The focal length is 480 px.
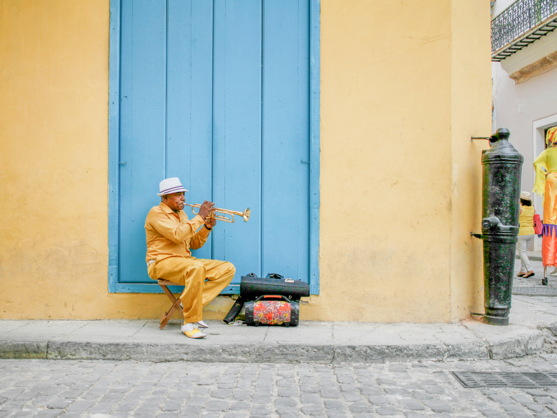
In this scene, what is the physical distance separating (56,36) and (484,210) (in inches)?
186

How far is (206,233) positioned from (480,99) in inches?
125

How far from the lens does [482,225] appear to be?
4.76m

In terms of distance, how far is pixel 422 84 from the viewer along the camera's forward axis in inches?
198

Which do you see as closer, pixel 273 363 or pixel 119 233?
pixel 273 363

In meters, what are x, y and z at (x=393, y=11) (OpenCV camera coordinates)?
(1.19, -2.03, 5.06)

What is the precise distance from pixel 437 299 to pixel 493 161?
1473 mm

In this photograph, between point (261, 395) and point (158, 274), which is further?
point (158, 274)

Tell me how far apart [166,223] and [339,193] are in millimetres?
1793

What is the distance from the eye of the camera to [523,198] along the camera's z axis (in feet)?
31.8

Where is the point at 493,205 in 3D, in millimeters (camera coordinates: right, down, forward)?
(2085, -32, 4790)

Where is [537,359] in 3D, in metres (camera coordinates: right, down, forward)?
(2.25, 1.31, 4.29)

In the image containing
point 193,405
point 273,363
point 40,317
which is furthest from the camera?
point 40,317

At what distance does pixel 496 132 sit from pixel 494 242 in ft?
3.70

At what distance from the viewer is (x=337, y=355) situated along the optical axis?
13.5 ft

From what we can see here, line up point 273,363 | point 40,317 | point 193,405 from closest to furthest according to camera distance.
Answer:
point 193,405
point 273,363
point 40,317

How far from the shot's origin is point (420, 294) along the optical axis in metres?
5.01

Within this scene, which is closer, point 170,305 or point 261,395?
point 261,395

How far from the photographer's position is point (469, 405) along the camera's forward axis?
314 centimetres

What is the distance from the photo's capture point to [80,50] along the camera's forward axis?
501 cm

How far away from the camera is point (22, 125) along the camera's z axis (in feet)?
16.4

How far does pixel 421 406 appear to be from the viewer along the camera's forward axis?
313 cm

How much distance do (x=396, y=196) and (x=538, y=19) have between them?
11.5 meters
